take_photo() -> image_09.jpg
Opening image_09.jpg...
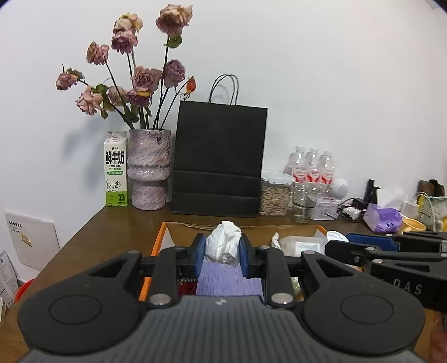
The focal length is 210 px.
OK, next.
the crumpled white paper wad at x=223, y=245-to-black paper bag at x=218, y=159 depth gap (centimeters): 44.9
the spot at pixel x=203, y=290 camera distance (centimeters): 24.9
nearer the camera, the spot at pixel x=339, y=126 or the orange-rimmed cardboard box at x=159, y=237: orange-rimmed cardboard box at x=159, y=237
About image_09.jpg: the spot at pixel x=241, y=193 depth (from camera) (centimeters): 61.3
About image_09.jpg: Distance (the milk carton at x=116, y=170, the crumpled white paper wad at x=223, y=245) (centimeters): 55.4
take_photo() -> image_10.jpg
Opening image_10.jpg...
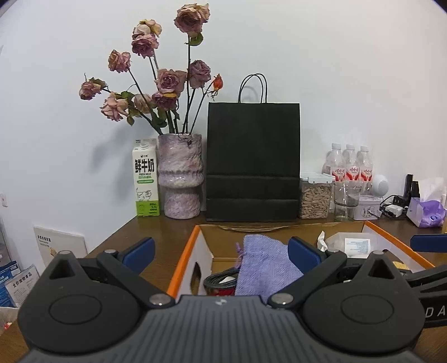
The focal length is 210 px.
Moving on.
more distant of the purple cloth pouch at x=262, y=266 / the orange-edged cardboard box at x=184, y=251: orange-edged cardboard box
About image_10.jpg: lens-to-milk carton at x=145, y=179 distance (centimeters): 59.1
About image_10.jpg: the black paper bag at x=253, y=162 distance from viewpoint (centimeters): 55.1
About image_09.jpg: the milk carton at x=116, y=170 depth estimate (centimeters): 57.9
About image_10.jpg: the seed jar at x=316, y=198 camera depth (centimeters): 55.8
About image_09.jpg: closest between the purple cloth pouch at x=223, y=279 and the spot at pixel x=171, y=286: spot at pixel x=171, y=286
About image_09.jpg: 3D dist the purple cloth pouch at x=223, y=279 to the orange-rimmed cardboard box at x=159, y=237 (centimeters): 12.8
